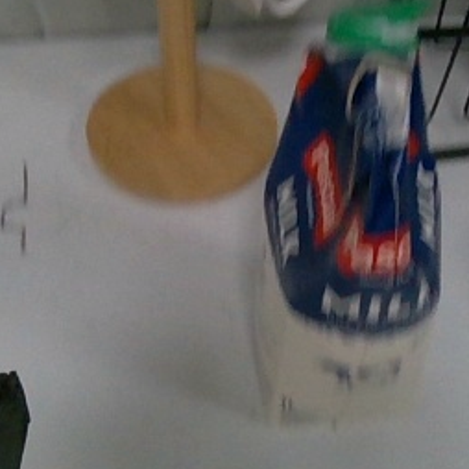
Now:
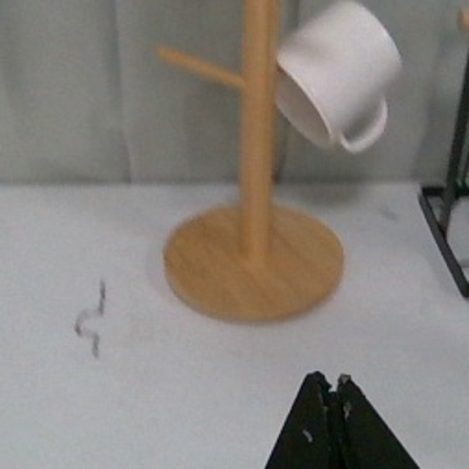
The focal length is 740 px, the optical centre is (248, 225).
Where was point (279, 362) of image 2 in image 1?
[212, 248]
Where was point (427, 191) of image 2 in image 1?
hidden
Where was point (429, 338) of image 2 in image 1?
hidden
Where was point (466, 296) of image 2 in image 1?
hidden
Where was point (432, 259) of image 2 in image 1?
hidden
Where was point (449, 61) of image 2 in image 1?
out of view
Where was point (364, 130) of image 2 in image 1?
out of view
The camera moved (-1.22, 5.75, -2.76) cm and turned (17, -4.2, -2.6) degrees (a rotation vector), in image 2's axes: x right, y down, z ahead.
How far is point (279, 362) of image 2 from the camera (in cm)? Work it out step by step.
Same point in image 1: (212, 248)
Lens distortion: small
Without the rotation = (212, 248) rotated by (-17, 4.2, 2.6) degrees = (260, 476)
Disparity in y = 476 - 362 = 114 px
Pixels from centre = 476 - 225 = 251 px
Depth = (focal length · move down - pixels from centre · move ahead) / disparity = (740 · 5.75 - 251 · (-2.76)) / 114 = (4255 - (-692.76)) / 114 = 4947.76 / 114 = 43.4 cm
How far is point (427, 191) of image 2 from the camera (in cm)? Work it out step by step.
Same point in image 1: hidden, so can't triangulate
Depth by eye ≈ 58.3 cm
